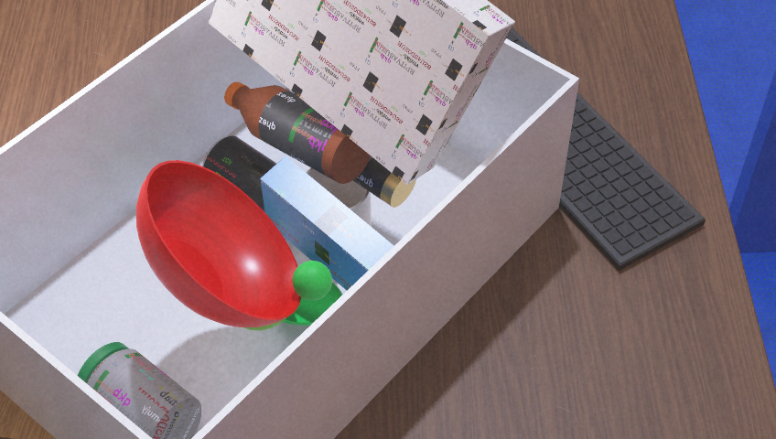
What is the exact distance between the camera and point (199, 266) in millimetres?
1225

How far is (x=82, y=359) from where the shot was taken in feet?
4.40

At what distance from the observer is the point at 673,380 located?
1323 millimetres

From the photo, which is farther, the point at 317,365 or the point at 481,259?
the point at 481,259

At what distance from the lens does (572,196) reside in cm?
146.5

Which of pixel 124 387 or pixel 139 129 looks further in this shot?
pixel 139 129

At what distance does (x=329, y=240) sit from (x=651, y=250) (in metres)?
0.40

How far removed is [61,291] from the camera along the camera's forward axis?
4.596ft

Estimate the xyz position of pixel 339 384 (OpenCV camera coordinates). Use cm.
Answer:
(-4.8, 16.6, 121.8)

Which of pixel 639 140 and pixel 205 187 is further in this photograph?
pixel 639 140

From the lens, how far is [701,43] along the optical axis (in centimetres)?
293.2

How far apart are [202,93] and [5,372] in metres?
0.41

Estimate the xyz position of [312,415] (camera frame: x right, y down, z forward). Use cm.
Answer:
(-7.5, 19.5, 120.4)

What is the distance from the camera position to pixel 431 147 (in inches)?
49.27

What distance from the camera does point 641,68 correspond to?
1626mm

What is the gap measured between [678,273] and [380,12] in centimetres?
48.4

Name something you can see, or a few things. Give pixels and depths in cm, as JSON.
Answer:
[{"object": "bowl", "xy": [214, 247], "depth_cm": 126.0}, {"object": "box", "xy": [375, 65], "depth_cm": 123.8}]

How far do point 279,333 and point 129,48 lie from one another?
1.708 feet
